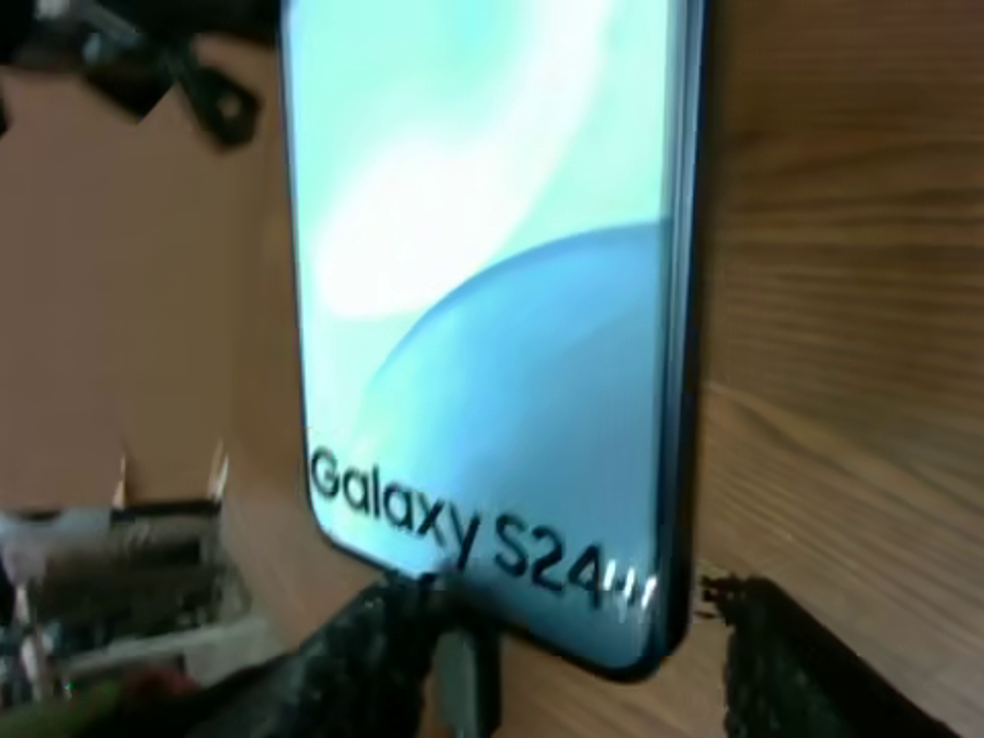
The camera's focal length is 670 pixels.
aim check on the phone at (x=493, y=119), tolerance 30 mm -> nope
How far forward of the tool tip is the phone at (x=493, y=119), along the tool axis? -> 12 mm.
